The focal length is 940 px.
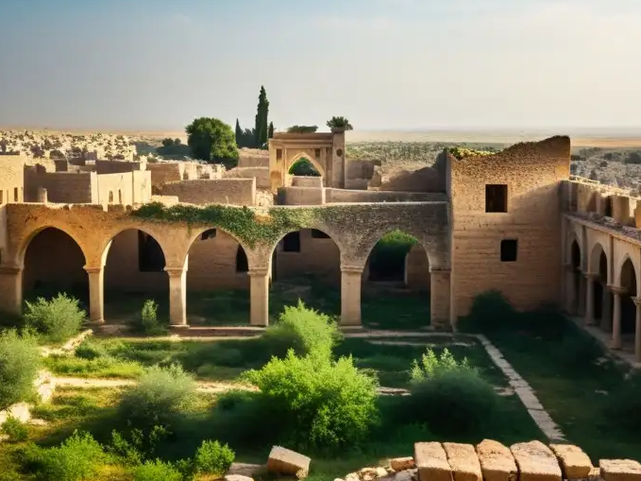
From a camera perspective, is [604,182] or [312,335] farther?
[604,182]

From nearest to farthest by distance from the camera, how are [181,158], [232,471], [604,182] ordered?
[232,471] → [604,182] → [181,158]

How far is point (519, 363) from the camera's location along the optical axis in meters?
25.7

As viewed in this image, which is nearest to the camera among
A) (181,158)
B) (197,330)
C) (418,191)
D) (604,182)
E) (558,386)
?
(558,386)

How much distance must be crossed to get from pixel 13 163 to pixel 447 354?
658 inches

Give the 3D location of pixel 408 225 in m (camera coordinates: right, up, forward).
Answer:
(2.88, 0.50, 30.85)

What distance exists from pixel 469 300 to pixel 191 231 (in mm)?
9196

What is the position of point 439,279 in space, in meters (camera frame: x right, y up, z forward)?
(3.88, -1.26, 30.70)

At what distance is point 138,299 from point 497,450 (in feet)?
81.2

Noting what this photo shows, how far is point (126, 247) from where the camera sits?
110 feet

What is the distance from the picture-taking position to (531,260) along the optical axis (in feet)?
98.6

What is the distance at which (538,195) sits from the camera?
3003 cm

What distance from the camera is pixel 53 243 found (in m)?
33.3

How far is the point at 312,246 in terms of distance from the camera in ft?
118

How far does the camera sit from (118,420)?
1950 cm

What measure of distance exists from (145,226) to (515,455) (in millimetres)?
21926

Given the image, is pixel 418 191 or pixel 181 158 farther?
pixel 181 158

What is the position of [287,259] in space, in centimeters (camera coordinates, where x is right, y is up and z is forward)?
(-126, -72, 3617)

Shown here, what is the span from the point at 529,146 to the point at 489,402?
1270cm

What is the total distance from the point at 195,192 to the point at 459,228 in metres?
10.4

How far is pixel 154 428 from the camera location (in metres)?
18.7

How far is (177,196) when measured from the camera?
3531 cm
